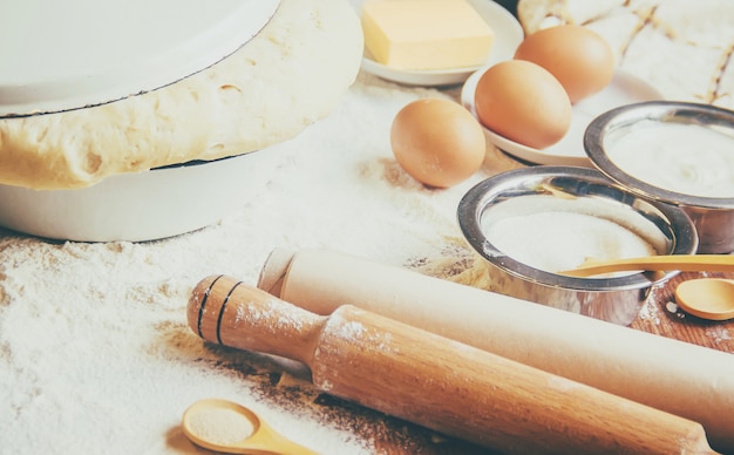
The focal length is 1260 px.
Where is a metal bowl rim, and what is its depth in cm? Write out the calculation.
Position in the image: (549, 278)
Edge pixels: (457, 212), (694, 250)
Apparent span = sqrt((694 - 457)^2 + (250 - 212)^2) = 240 px
True span: about 11.4 cm
Distance = focal length * true span / apparent span = 1260 * 11.4 / 240 = 59.9 cm
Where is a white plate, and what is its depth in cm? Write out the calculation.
Position in the image: (578, 120)
Edge pixels: (489, 138), (660, 99)
Apparent span = sqrt((660 - 489)^2 + (138 - 99)^2) = 175 px
True span: about 10.7 cm
Distance = focal length * true span / apparent span = 1260 * 10.7 / 175 = 77.0 cm
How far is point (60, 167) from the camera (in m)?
0.552
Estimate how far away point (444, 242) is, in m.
0.659
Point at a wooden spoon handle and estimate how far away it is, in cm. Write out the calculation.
Position in the image: (657, 264)
Edge pixels: (559, 272), (733, 260)
Apparent span = sqrt((733 - 559)^2 + (272 - 260)^2) = 174 px
True span: about 7.9 cm
Distance = focal length * true span / apparent span = 1260 * 7.9 / 174 = 57.2 cm
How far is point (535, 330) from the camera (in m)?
0.547
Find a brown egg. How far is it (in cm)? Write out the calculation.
Position in the image: (523, 103)
Edge pixels: (480, 79), (568, 129)
Apparent span = sqrt((568 - 480)^2 + (129 - 79)^2) = 101 px
True span: about 5.6 cm
Distance = focal length * true span / apparent span = 1260 * 5.6 / 101 = 69.9 cm
